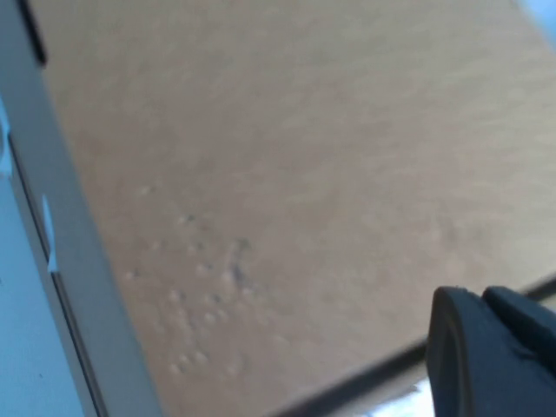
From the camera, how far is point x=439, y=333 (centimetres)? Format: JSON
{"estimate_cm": 11.0}
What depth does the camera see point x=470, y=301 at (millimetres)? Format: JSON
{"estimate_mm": 105}
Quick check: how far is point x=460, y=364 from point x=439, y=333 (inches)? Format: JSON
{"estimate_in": 0.9}
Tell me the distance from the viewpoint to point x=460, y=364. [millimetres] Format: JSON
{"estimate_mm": 86}
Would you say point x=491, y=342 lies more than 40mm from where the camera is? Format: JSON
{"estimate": true}
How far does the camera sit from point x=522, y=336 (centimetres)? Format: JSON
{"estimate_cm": 9.2}
